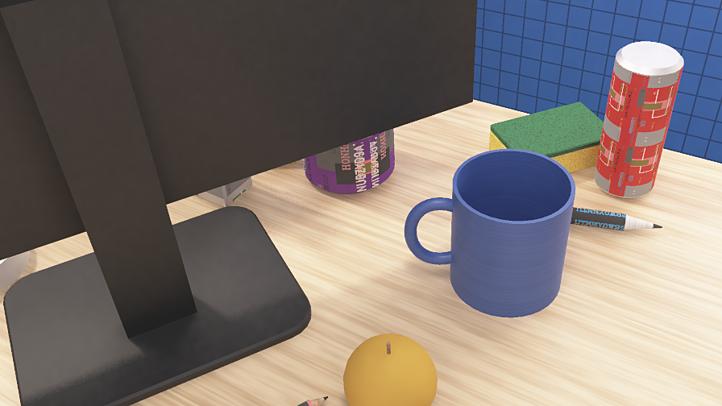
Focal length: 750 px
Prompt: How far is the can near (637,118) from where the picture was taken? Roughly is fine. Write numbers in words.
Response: sixty-two centimetres

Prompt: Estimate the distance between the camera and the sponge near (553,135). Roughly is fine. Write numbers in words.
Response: seventy-one centimetres

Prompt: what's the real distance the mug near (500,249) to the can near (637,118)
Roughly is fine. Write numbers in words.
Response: nineteen centimetres

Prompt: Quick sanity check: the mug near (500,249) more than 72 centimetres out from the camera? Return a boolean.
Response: false

